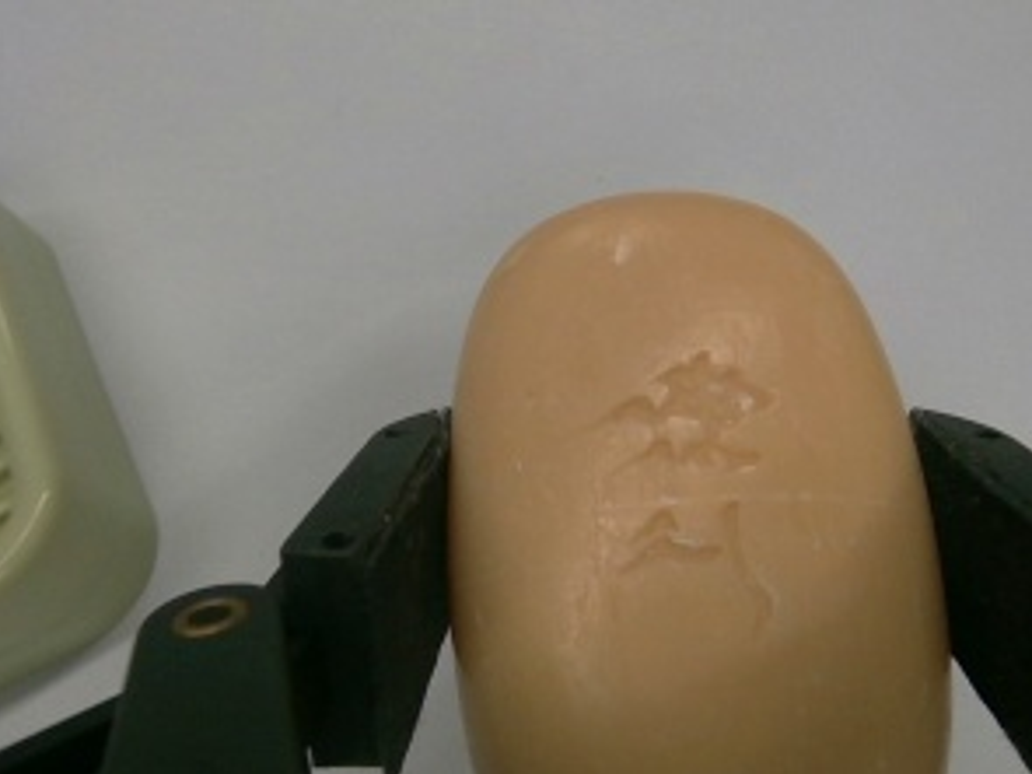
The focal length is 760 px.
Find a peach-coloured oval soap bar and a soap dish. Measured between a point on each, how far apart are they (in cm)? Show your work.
Peach-coloured oval soap bar: at (701, 635), depth: about 7.3 cm
Soap dish: at (43, 495), depth: about 13.2 cm
Offset across the image: about 10.8 cm
Depth offset = 13.2 - 7.3 = 5.9 cm
Distance = sqrt(offset across the image^2 + depth offset^2) = sqrt(10.8^2 + 5.9^2) = 12.3 cm
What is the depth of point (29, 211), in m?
0.20
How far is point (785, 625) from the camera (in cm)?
7.3
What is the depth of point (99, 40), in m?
0.23
